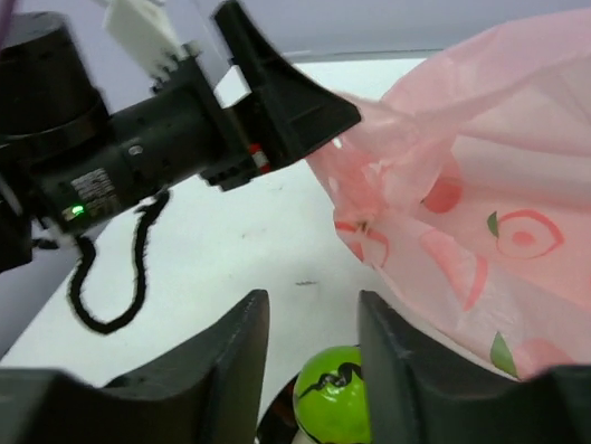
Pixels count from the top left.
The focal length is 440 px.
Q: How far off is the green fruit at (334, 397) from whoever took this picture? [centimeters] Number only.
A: 31.1
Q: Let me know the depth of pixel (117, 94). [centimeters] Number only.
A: 77.0
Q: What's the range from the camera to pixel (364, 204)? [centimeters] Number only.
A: 38.3
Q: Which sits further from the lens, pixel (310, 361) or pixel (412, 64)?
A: pixel (412, 64)
